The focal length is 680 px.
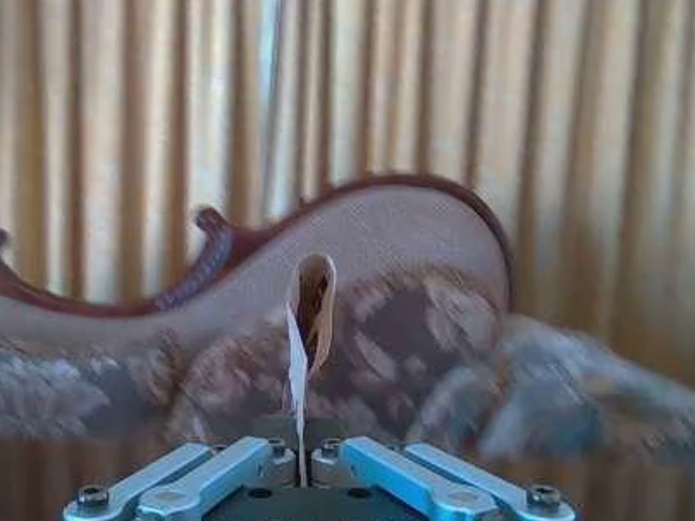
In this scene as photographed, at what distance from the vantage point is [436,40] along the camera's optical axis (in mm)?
2315

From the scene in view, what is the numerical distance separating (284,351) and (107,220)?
1.007 m

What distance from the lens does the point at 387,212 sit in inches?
68.54

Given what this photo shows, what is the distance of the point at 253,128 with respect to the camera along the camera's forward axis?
2.221m

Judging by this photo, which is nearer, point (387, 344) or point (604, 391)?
point (604, 391)

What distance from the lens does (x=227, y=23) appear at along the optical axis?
216.0 centimetres

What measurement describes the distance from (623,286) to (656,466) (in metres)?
1.968

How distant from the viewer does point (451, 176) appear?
2.363 metres

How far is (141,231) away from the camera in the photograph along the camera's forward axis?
7.297 feet

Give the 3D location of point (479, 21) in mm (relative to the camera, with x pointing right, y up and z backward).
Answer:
(431, 798, -2326)

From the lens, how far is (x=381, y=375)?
1490 mm

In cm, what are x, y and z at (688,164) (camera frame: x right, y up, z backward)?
(115.4, 32.8, -245.6)

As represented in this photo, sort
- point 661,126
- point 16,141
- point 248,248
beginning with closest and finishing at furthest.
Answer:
point 248,248, point 16,141, point 661,126

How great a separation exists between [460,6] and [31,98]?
1.457 m

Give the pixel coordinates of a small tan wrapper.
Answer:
(307,324)

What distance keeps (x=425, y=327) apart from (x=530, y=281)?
1026 millimetres

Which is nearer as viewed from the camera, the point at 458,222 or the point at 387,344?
the point at 387,344

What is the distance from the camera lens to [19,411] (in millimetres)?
1398
